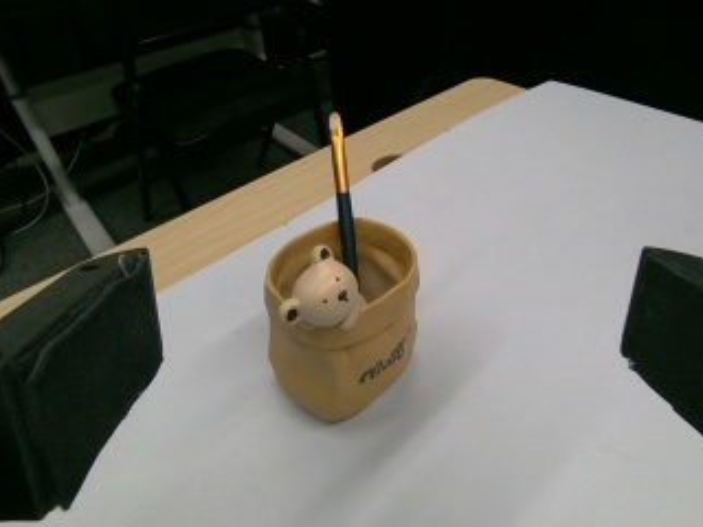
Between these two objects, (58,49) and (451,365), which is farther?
(58,49)

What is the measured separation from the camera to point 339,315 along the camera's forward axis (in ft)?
0.643

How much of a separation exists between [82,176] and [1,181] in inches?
9.58

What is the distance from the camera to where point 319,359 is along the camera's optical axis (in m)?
0.222

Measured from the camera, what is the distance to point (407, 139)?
0.528 m

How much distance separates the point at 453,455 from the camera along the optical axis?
238mm

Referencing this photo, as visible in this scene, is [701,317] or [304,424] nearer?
[701,317]

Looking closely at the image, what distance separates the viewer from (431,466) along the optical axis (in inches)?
9.23

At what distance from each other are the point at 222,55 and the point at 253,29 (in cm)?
34.9

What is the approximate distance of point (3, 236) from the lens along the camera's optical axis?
148.5 cm

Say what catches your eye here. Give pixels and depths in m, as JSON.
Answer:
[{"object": "dark pencil", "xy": [341, 198], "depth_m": 0.245}, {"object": "pot", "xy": [339, 337], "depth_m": 0.212}]

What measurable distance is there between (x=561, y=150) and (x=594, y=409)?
0.284 metres

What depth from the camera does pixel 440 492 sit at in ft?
0.738

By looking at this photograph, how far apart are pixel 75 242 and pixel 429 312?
56.86 inches

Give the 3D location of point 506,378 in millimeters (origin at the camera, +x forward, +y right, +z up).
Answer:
(270, 88, -66)

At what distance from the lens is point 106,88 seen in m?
1.415

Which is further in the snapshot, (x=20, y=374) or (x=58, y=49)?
(x=58, y=49)

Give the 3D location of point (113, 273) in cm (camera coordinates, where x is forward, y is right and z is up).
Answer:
(8.1, -4.0, -0.2)
